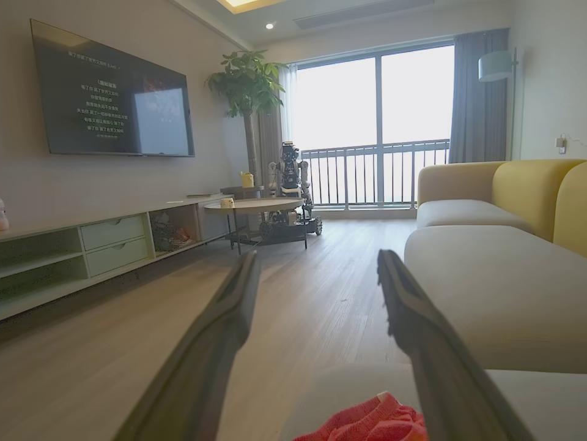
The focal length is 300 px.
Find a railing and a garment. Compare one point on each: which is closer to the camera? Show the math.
Railing: at (360, 178), depth ≈ 419.5 cm
Garment: at (379, 420), depth ≈ 34.2 cm
Comparison: 34.2 < 419.5
Closer to the camera: garment
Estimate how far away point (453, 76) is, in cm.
343.4
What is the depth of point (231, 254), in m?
2.63
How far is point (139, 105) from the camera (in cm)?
225.8
